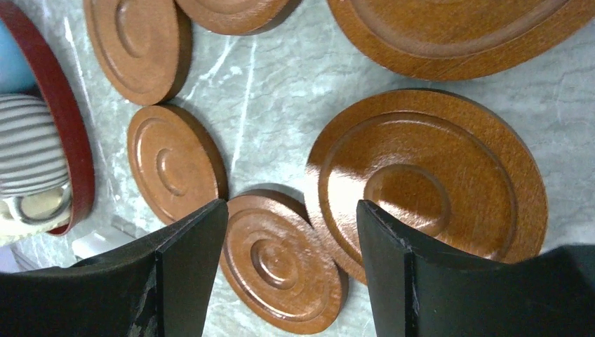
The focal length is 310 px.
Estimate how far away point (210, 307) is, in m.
0.295
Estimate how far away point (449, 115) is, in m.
0.122
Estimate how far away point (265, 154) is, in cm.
19.6
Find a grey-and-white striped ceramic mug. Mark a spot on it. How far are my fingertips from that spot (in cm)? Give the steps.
Where the fingertips would meet: at (291, 205), depth ≈ 14.9 cm
Grey-and-white striped ceramic mug: at (34, 168), depth ≈ 28.3 cm
Ahead = object depth − fingertip depth = 28.3 − 14.9 = 13.4 cm
Right of the fingertips ≈ -24.7 cm
Down from the fingertips ≈ -1.7 cm
Total distance = √(ahead² + right² + down²) = √(13.4² + (-24.7)² + (-1.7)²) = 28.2 cm
